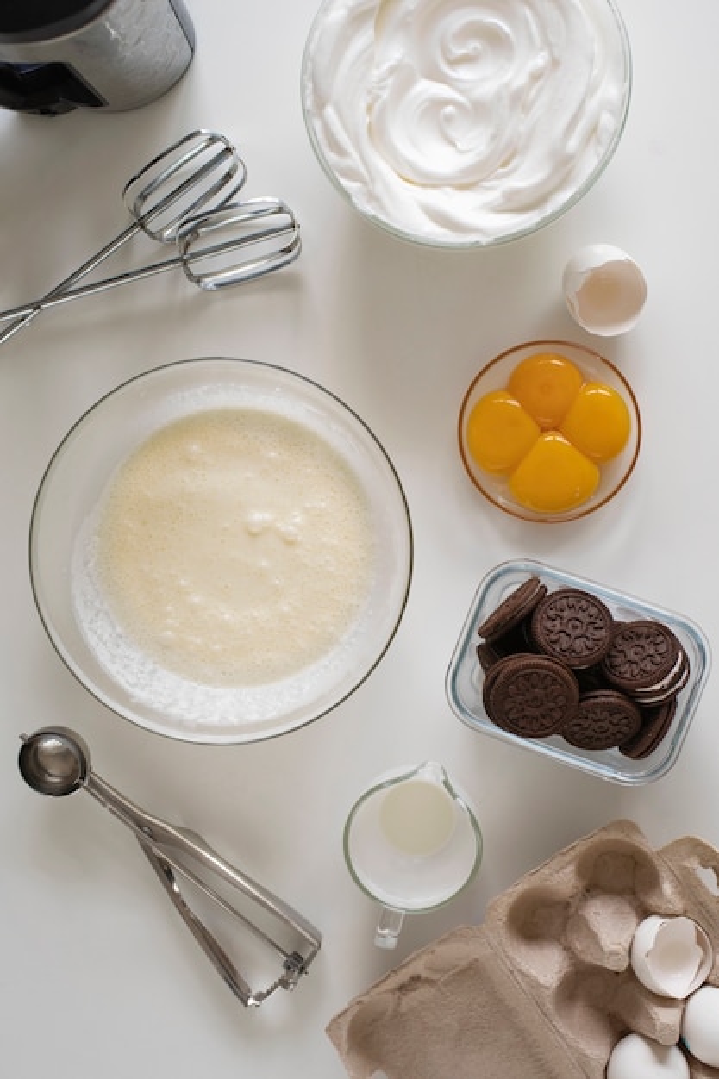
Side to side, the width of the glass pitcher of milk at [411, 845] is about 7.1 cm.
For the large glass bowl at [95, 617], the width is 19.3 cm.
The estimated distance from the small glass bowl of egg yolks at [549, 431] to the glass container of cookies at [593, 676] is 12.6 cm.
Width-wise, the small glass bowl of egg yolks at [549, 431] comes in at 9.2 cm.
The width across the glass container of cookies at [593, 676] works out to 12.1 cm.
